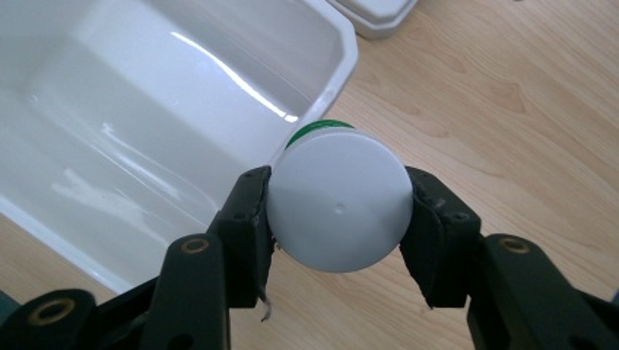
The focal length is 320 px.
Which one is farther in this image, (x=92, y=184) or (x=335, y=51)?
(x=92, y=184)

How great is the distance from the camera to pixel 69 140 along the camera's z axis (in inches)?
10.85

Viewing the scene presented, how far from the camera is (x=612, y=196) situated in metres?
0.297

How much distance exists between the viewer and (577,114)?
297mm

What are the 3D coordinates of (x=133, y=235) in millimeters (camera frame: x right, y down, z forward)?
(-143, 49, 258)

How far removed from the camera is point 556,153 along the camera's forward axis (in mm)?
295

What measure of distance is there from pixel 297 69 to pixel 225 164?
0.345ft

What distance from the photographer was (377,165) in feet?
0.278

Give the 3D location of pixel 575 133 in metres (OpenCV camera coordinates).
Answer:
(0.253, -0.040, 0.297)

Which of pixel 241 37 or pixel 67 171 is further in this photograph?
pixel 241 37

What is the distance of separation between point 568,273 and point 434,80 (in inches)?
8.66

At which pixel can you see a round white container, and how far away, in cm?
[339,212], 8.6 cm

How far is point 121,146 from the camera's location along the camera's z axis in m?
0.279

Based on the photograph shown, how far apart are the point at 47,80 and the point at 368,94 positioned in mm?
286

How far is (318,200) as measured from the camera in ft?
0.281

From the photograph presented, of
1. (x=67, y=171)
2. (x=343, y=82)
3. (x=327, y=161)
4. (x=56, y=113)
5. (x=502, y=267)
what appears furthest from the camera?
(x=56, y=113)

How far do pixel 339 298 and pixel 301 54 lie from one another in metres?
0.215

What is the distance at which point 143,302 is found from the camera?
0.069 metres

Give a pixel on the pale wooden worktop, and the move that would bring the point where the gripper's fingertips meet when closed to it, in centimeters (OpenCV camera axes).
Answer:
(511, 110), offset (18.1, -7.0, 18.2)
